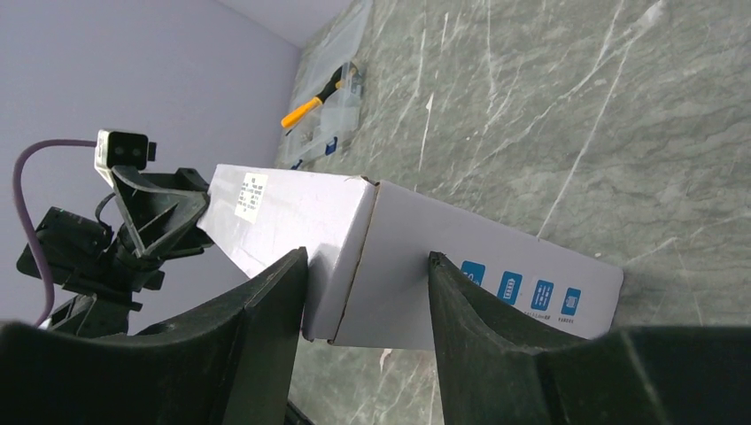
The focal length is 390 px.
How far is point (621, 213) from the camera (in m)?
0.263
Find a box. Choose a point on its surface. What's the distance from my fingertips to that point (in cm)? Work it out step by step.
Where the fingertips would meet: at (367, 259), depth ≈ 14.9 cm
Box: at (368, 226), depth ≈ 13.4 cm
Forward = object depth − fingertip depth = 13.4 − 14.9 = -1.5 cm
Right of the fingertips ≈ 0.1 cm
Down from the fingertips ≈ -1.3 cm
Distance = √(forward² + right² + down²) = √((-1.5)² + 0.1² + (-1.3)²) = 2.0 cm
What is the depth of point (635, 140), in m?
0.267
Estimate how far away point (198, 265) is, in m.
0.801
